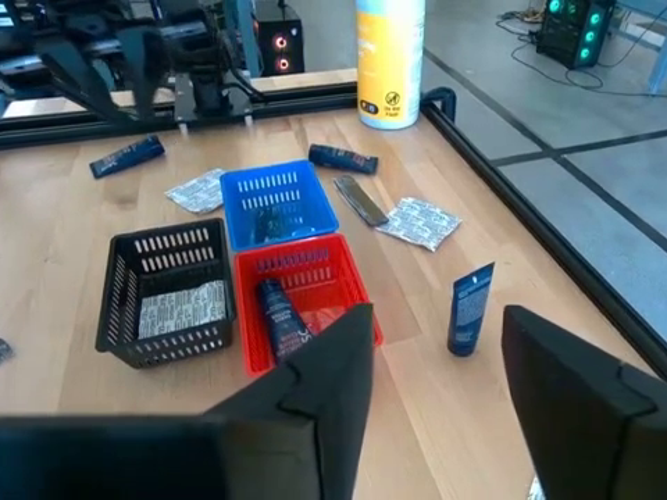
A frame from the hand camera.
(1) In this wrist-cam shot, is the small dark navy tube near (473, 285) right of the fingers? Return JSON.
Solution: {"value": true}
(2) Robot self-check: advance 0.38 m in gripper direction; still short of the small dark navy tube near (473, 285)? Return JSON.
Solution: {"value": false}
